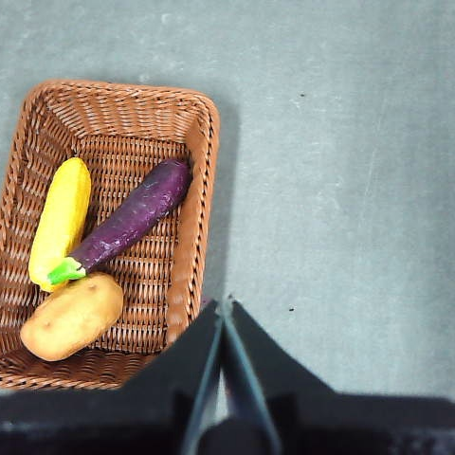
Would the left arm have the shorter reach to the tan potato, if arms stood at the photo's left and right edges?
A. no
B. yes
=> B
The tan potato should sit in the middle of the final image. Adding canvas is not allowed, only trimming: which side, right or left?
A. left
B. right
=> B
